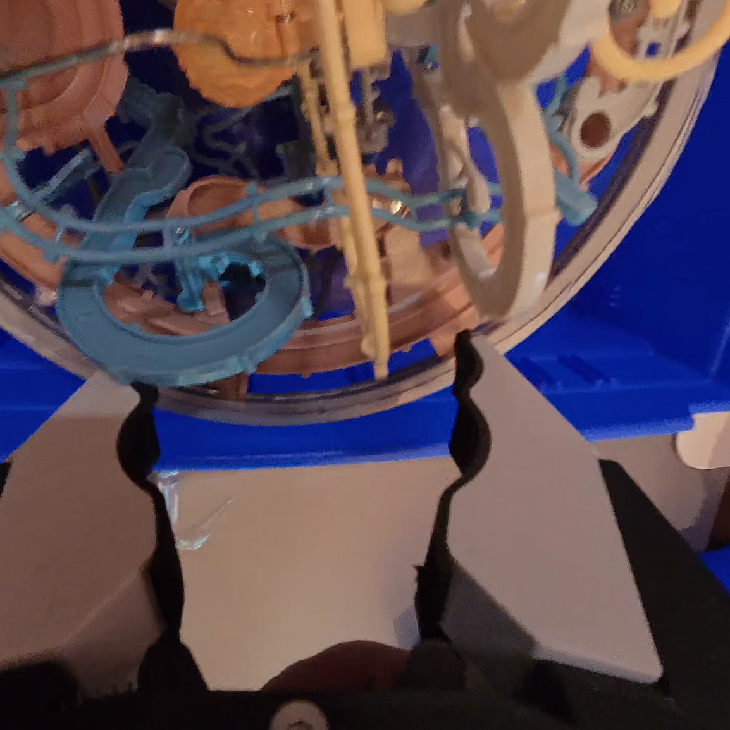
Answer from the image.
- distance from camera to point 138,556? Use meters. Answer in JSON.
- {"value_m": 0.066}
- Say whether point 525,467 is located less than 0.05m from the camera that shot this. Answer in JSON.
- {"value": false}
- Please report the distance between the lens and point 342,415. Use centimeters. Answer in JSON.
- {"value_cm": 15.7}
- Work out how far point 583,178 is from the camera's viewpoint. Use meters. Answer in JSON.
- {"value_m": 0.132}
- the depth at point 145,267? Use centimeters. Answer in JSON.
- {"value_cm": 13.1}
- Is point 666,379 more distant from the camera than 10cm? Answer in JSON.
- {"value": true}
